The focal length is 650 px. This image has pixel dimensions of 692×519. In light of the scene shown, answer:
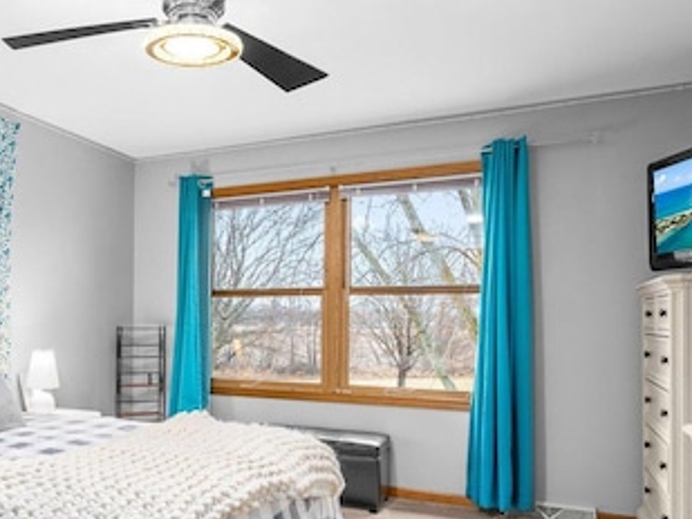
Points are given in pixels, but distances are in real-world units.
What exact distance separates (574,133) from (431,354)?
1.62m

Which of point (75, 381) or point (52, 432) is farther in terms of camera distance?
point (75, 381)

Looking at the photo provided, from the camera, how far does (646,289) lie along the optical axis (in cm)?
387

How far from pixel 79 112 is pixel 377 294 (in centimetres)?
237

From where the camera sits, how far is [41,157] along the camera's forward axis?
13.6 ft

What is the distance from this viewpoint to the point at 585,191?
444 cm

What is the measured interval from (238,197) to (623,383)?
9.34ft

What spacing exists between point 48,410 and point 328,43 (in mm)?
2417

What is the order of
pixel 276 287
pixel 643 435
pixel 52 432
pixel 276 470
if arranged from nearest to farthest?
pixel 276 470 < pixel 52 432 < pixel 643 435 < pixel 276 287

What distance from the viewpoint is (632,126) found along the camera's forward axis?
441 cm

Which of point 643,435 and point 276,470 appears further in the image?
point 643,435

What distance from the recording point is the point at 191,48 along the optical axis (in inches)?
85.0

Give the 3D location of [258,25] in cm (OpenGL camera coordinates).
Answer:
(-42, 105, -304)

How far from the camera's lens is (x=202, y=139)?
15.9 feet

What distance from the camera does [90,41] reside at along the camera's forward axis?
10.0ft

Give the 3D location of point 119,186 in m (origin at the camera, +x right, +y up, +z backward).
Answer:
(-1.82, 0.59, -5.05)

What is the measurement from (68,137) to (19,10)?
73.9 inches

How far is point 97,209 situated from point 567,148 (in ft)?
10.5

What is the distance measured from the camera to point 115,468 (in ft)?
6.25

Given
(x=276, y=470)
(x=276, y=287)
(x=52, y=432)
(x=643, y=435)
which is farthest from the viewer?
(x=276, y=287)

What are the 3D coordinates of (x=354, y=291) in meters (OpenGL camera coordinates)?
(0.03, -0.24, -4.81)

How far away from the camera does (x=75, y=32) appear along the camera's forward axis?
212cm

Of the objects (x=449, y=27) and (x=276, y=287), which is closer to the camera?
(x=449, y=27)
